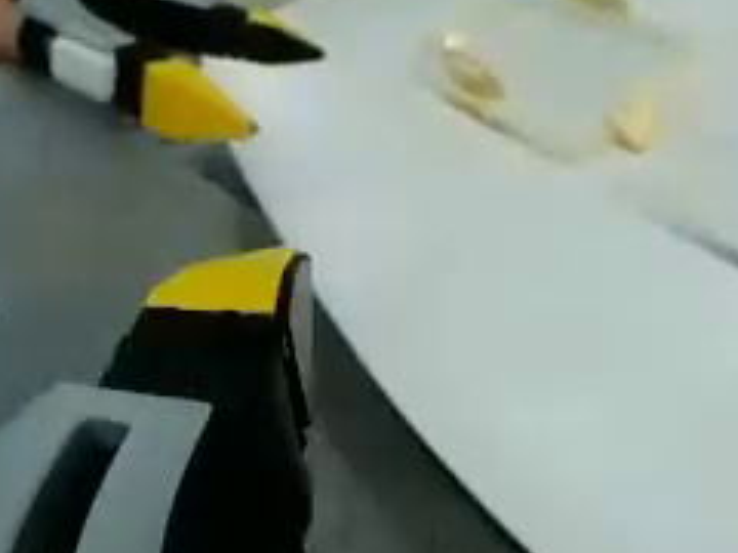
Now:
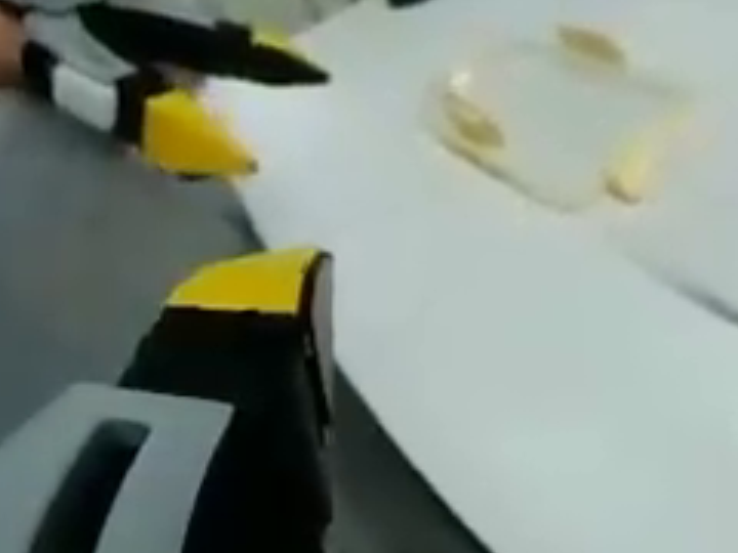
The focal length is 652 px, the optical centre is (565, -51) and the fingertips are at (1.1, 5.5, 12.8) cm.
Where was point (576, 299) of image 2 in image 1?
[582, 251]
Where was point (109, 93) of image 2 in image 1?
[107, 63]
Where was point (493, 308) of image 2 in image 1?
[496, 263]
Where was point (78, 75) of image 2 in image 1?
[76, 45]
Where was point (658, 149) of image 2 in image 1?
[664, 99]
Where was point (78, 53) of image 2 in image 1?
[76, 25]
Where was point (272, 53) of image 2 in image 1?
[268, 31]
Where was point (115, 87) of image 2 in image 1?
[113, 56]
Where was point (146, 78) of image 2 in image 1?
[145, 47]
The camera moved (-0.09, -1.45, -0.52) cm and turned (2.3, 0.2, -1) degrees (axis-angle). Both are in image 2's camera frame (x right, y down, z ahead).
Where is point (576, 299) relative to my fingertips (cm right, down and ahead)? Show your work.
Match in image 1: (582, 251)
Lens distortion: too large to triangulate
Depth ≈ 25.0 cm
Right of the camera ≈ 0.5 cm
Down from the camera ≈ 15.0 cm
From the fingertips = (right, down, depth) - fingertips = (0.5, 15.0, 25.0) - (1.1, 5.5, 12.8) = (-0.6, 9.5, 12.2) cm
If I closed now, would that point be between the fingertips? no
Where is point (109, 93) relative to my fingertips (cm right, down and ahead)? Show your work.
Match in image 1: (107, 63)
Lens distortion: too large to triangulate
Depth ≈ 21.7 cm
Right of the camera ≈ -18.9 cm
Down from the camera ≈ 6.0 cm
From the fingertips = (right, down, depth) - fingertips = (-18.9, 6.0, 21.7) - (1.1, 5.5, 12.8) = (-20.0, 0.5, 8.9) cm
If I closed now, would that point be between the fingertips? no
